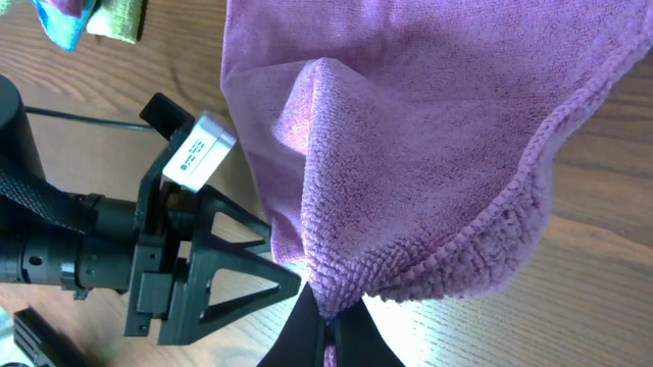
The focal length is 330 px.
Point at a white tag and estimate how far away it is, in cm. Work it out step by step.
Pixel: (200, 154)
Edges: (179, 184), (222, 123)
Size in pixels = √((222 − 179)² + (184 − 123)²) = 75 px
True size ≈ 4.4 cm
Distance = focal length × true size / size in pixels = 330 × 4.4 / 75 = 19.4 cm
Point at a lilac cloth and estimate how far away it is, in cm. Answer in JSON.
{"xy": [411, 102], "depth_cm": 20.6}
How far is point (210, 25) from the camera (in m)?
0.306
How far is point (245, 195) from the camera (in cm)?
30.4
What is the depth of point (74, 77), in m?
0.434
